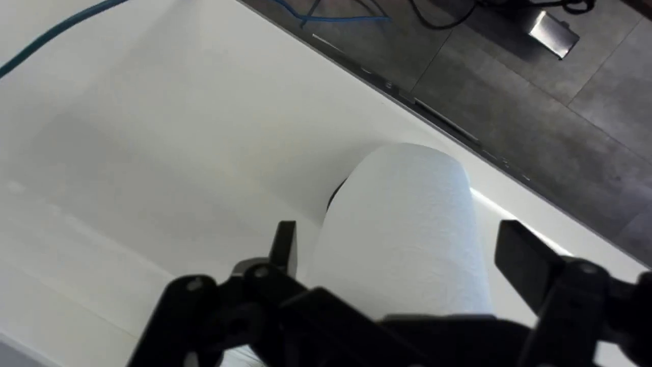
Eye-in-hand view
Which of the spot at pixel (2, 126) and the spot at pixel (284, 89) is the camera farther from?
spot at pixel (2, 126)
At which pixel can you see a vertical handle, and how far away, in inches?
Can't see any vertical handle
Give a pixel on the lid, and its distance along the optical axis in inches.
Not in the image
distance camera the spot at pixel (575, 152)
In inches, please. A rough figure will do.
49
At what distance from the camera does the off-white table at pixel (204, 127) appear? In inches, please. A rough figure will do.
21
Please report the distance between the lens and the paper towel roll. In inches, please. A rough figure will do.
13
